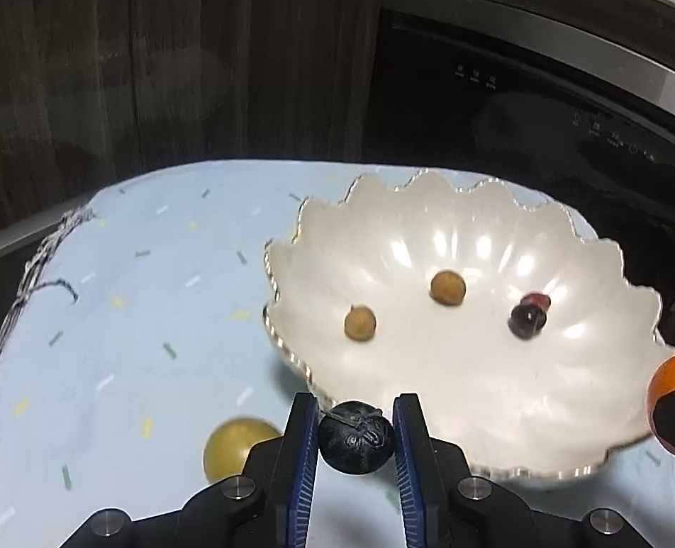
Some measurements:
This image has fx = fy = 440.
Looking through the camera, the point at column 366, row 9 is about 64.8 cm away.
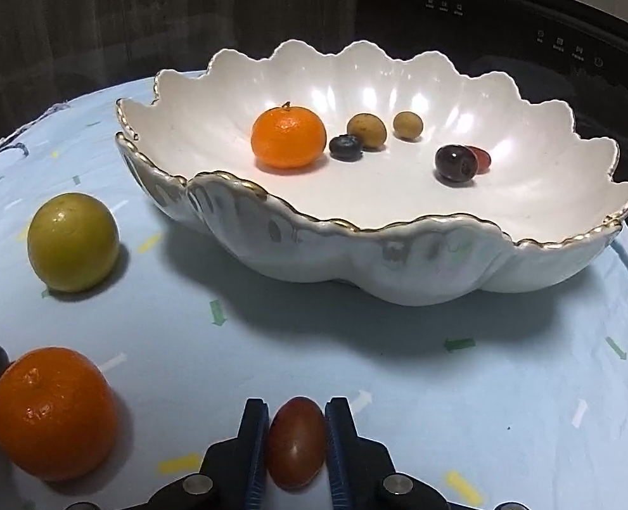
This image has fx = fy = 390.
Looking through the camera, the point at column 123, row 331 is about 15.0 cm away.
